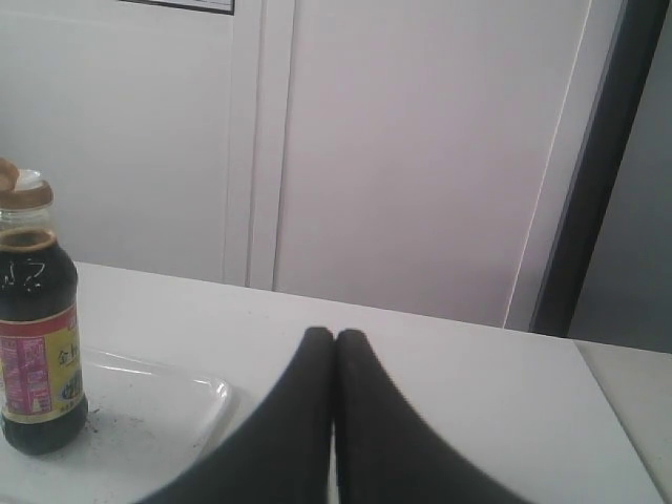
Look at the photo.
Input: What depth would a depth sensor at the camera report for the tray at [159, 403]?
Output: Roughly 50.8 cm from the viewpoint.
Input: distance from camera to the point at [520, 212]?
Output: I'd say 89.8 cm.
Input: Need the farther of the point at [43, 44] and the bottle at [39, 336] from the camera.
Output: It would be the point at [43, 44].
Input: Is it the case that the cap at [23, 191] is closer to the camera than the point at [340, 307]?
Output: Yep.
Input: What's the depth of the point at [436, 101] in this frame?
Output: Estimated at 86.8 cm.
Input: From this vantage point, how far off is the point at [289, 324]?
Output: Estimated at 67.1 cm.
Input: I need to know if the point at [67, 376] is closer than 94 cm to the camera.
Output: Yep.
